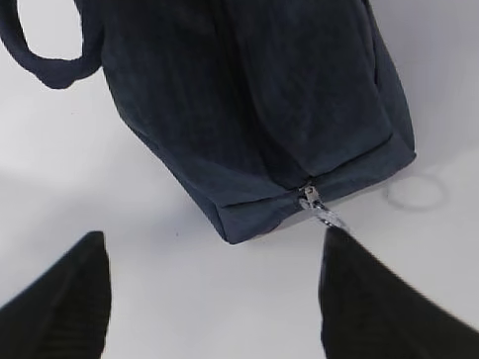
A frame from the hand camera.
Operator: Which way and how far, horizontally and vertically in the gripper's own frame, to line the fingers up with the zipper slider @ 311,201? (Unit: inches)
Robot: Right by 2.2 in / down by 2.1 in
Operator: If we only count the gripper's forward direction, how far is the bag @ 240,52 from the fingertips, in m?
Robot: 0.079 m
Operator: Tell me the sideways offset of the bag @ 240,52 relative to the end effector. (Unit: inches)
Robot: Right by 0.5 in
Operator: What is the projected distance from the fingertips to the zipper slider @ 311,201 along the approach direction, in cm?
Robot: 12.5 cm
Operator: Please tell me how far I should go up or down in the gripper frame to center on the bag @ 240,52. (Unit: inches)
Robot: Up by 1.4 in
